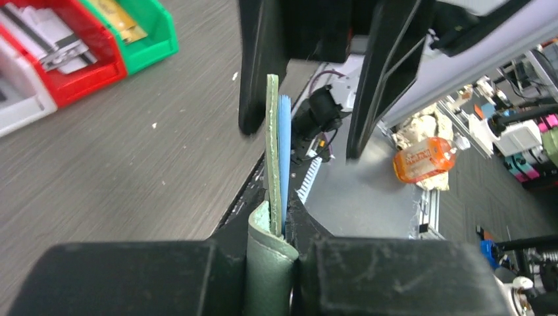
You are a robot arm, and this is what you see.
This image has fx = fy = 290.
Which one is more distant from the lens: the spot at pixel (487, 170) or the gold card seen at (120, 14)? the spot at pixel (487, 170)
Which one is more distant from the lens: the spot at pixel (507, 182) or the spot at pixel (507, 261)? the spot at pixel (507, 182)
Which one is more distant from the lens: the spot at pixel (29, 66) or the spot at pixel (203, 225)? the spot at pixel (203, 225)
Which one is more distant from the lens: the spot at pixel (277, 39) or the spot at pixel (152, 68)? the spot at pixel (152, 68)
dist the gold card seen at (120, 14) to the spot at pixel (203, 225)? 16.5 in
How far is the spot at pixel (487, 170) from the spot at pixel (507, 261)? 51.5 in
